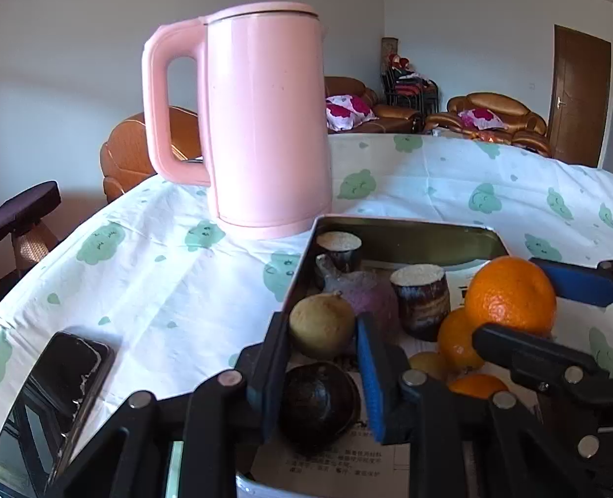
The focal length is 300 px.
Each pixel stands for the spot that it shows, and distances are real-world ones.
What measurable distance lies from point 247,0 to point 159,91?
286.9cm

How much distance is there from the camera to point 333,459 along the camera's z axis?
12.0 cm

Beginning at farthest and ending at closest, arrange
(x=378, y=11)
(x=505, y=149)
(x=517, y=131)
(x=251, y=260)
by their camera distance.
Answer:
1. (x=378, y=11)
2. (x=517, y=131)
3. (x=505, y=149)
4. (x=251, y=260)

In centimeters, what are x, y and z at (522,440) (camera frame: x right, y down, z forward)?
(5.2, 4.7, 4.8)

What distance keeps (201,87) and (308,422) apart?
0.274m

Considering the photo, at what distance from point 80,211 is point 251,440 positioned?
2.372 metres

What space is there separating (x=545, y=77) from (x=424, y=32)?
184.7cm

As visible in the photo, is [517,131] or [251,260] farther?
[517,131]

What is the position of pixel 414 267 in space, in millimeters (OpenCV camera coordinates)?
(73, 12, 194)

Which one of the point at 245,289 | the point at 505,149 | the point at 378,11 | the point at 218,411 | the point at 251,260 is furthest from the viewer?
the point at 378,11

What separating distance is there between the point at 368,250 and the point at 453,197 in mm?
193

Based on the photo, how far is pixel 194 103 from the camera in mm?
2177

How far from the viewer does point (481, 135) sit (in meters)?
1.896

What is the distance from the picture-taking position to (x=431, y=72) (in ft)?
11.568

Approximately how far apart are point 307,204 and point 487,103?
388.3 centimetres

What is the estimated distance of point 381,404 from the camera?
7.0cm

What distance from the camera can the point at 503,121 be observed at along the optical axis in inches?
108.78

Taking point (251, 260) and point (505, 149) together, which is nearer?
point (251, 260)

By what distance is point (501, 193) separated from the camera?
353mm

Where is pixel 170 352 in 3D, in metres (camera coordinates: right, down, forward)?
(-0.092, 0.070, 0.179)

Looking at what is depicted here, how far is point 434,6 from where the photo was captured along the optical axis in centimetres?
296.2

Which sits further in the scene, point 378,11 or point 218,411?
point 378,11

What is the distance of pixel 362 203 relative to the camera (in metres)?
0.351
